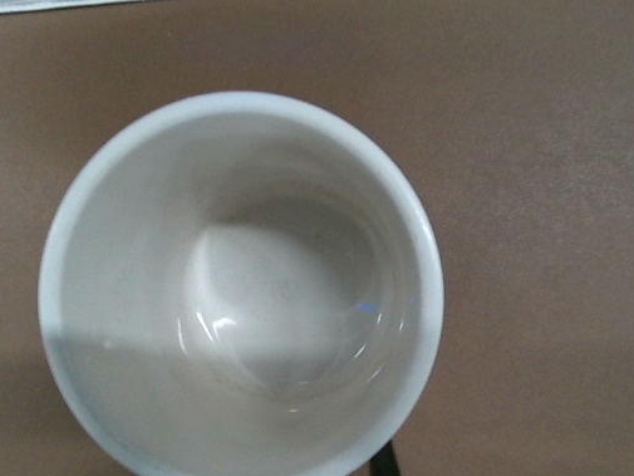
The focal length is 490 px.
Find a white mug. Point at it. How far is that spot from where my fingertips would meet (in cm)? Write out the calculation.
Where the fingertips would meet: pixel (299, 460), depth ≈ 16.4 cm
White mug: pixel (241, 280), depth ≈ 17.4 cm
Ahead = object depth - fingertip depth = 17.4 - 16.4 = 1.0 cm
Right of the fingertips ≈ -2.1 cm
Down from the fingertips ≈ -6.1 cm
Straight-line distance = √(ahead² + right² + down²) = √(1.0² + (-2.1)² + (-6.1)²) = 6.5 cm
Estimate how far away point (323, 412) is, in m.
0.15
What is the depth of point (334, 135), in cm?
10.6
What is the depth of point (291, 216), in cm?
17.1
